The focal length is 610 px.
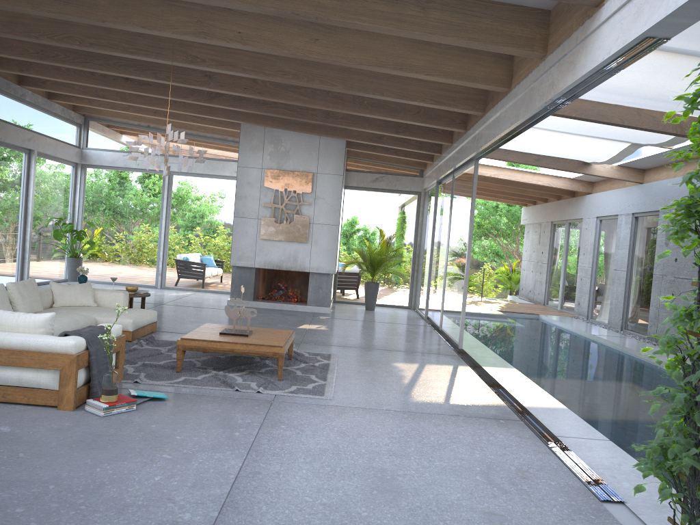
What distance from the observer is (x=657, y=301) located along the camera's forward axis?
11321 mm

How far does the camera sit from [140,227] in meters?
13.8

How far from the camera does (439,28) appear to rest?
5151 millimetres

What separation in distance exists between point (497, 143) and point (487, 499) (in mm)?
4774

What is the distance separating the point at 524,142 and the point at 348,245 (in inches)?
183

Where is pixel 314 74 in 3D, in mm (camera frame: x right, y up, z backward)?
(-444, 2319, -7492)

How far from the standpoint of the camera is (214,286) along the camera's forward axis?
13873 millimetres

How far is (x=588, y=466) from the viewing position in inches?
164

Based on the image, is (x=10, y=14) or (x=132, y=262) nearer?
(x=10, y=14)

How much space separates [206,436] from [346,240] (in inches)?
388

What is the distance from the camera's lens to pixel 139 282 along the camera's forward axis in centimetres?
1387

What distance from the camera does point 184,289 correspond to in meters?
13.8

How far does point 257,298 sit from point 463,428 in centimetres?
807

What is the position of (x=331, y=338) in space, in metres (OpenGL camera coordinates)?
(-0.26, -1.10, -8.81)

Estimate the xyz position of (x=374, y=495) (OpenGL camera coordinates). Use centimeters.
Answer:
(14, -131, -342)

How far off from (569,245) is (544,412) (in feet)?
38.1

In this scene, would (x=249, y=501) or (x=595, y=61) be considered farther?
(x=595, y=61)

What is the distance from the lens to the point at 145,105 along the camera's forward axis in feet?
36.1

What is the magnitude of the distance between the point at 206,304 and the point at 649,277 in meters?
8.62

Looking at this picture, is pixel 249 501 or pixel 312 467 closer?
pixel 249 501

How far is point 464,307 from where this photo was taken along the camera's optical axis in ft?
28.6

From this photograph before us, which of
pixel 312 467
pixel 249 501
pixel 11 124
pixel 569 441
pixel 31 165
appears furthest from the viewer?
pixel 31 165

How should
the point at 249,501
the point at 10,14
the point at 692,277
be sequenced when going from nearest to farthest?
the point at 249,501 → the point at 10,14 → the point at 692,277
